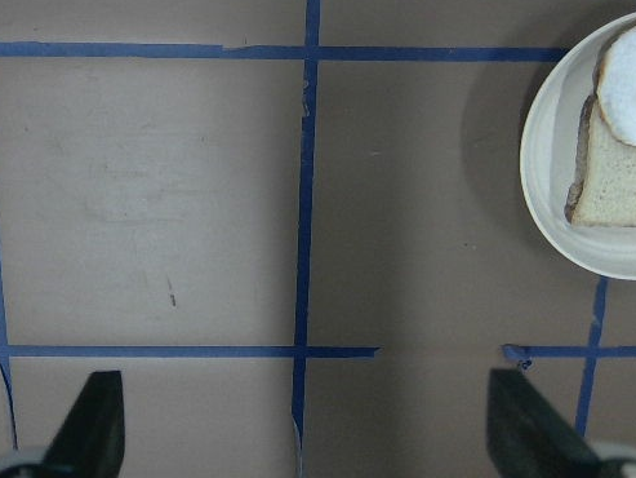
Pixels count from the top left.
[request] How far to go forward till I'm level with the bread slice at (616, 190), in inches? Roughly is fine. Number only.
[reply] 11
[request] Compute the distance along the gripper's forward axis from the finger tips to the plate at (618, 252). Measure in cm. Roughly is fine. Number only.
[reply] 30
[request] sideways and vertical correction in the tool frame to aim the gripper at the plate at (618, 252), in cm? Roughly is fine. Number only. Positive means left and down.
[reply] -27, 4
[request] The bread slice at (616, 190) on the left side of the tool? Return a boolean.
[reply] false
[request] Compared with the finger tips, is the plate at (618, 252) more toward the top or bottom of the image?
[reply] top
